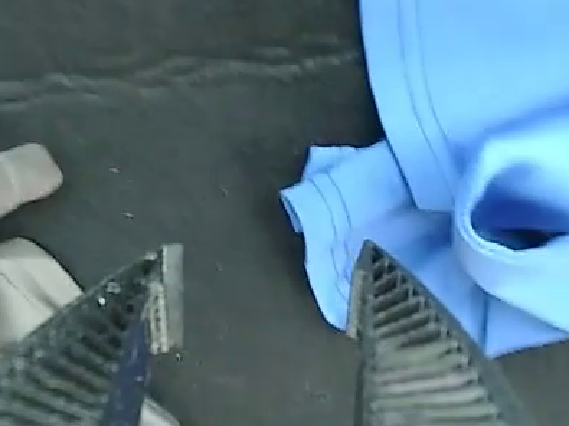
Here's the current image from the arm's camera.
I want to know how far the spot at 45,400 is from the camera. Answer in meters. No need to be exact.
~0.09 m.
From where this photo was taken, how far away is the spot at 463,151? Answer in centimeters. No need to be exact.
~22 cm.
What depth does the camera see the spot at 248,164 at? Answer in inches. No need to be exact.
~9 in.
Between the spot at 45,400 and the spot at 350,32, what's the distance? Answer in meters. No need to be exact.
~0.16 m.
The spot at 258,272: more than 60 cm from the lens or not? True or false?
False.
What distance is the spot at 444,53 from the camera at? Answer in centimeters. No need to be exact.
~21 cm.
